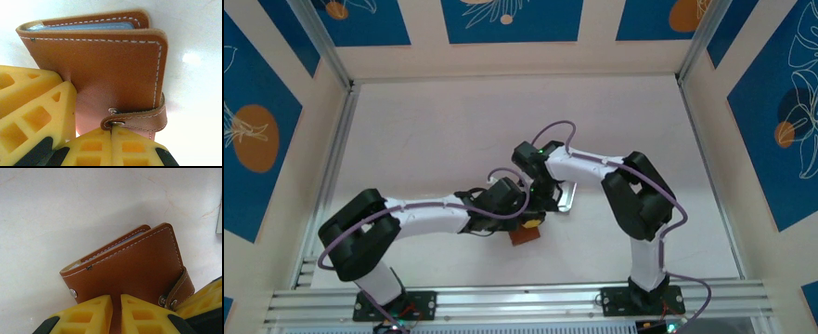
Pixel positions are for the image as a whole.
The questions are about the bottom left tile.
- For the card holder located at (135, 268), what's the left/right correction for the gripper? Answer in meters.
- Right 0.015 m.
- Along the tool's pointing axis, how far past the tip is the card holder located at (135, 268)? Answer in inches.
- 0.4 in.
